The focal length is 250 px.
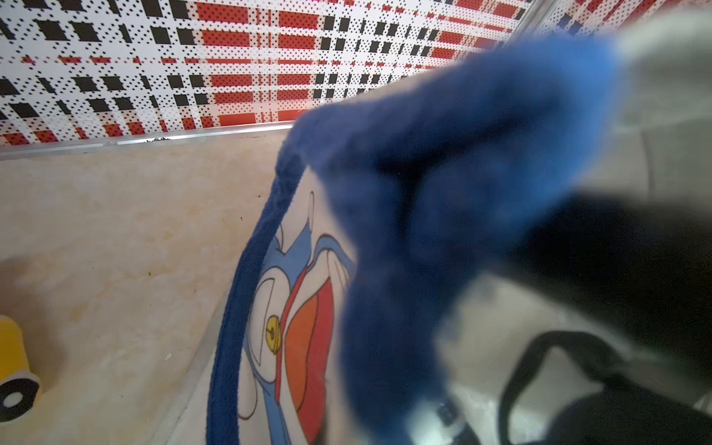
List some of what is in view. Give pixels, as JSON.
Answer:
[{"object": "blue strap", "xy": [424, 154]}]

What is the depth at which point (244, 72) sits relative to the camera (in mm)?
457

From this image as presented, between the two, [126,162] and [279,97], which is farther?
[279,97]

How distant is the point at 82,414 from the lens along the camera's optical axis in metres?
0.25

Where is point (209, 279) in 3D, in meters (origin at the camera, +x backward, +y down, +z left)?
(-0.341, 0.077, 0.203)

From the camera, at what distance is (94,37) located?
1.086 feet

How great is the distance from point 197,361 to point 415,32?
0.67 meters

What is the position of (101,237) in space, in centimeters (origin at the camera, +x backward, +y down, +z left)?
(-33.1, 2.2, 34.3)

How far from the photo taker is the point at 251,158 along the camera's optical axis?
46.6 centimetres

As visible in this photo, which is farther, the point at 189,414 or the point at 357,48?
the point at 357,48

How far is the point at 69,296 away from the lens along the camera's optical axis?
290 millimetres

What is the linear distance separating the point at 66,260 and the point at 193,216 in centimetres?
14.1

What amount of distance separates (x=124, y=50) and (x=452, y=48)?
0.65m

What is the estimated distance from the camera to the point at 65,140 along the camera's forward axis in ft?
1.32

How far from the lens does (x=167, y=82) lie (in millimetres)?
413

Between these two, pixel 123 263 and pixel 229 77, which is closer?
pixel 123 263

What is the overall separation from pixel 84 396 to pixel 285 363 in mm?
308

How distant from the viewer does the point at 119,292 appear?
306mm
